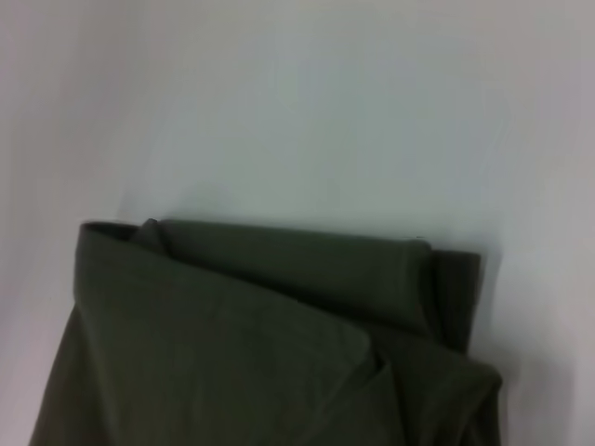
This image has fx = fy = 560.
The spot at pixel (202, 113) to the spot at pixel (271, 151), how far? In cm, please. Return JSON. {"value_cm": 6.8}
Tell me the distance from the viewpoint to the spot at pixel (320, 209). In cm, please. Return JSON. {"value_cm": 28.8}
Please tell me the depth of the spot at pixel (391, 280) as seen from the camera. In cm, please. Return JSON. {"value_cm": 23.8}
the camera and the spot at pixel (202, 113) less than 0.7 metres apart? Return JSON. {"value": true}
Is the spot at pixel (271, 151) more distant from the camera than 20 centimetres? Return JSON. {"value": true}
